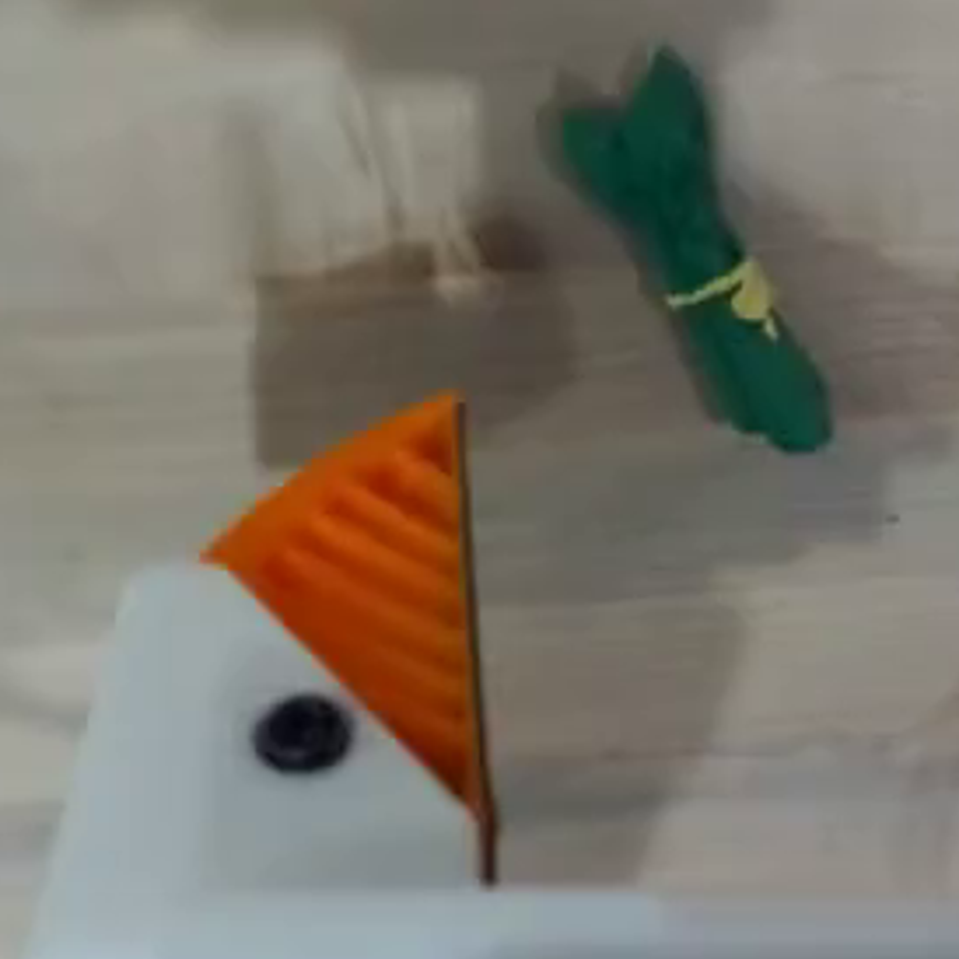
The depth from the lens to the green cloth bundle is thirty-three centimetres.
